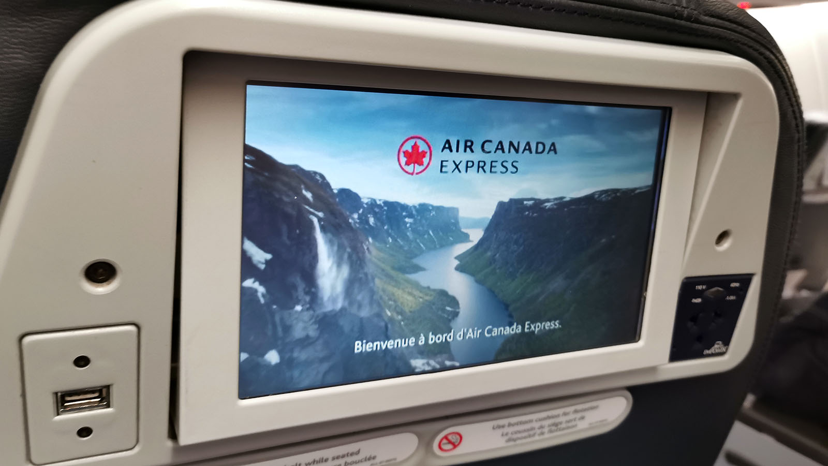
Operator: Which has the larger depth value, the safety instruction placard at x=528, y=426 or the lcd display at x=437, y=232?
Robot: The safety instruction placard
